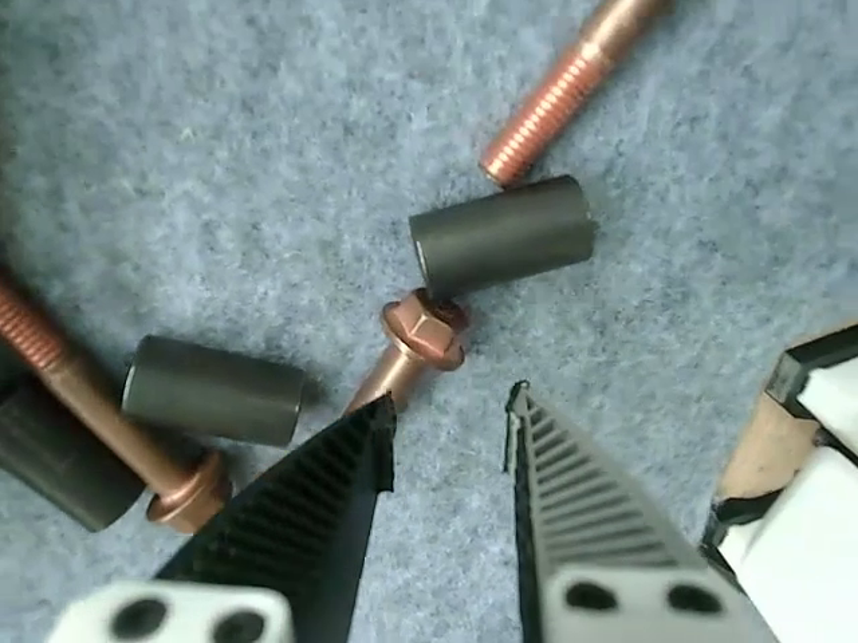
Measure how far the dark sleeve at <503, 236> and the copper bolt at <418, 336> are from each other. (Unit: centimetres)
2.6 centimetres
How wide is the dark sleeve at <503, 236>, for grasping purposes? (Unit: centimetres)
1.8 centimetres
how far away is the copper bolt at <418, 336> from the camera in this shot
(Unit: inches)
4.8 inches
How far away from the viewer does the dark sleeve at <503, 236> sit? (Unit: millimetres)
115 millimetres
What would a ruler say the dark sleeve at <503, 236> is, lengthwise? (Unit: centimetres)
3.4 centimetres
